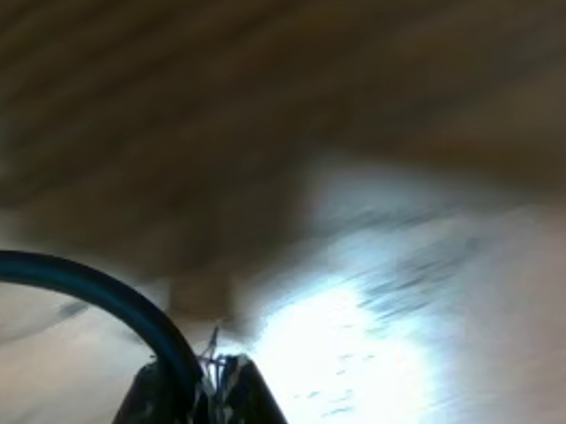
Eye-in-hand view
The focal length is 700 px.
range to pixel (477, 258) (millimetres): 105
true distance pixel (477, 258) to pixel (133, 249) (millimetres): 50
pixel (371, 330) z-depth (millimetres): 109
pixel (110, 161) observed depth (millimetres): 96
distance camera to pixel (519, 380) (millimetres): 114
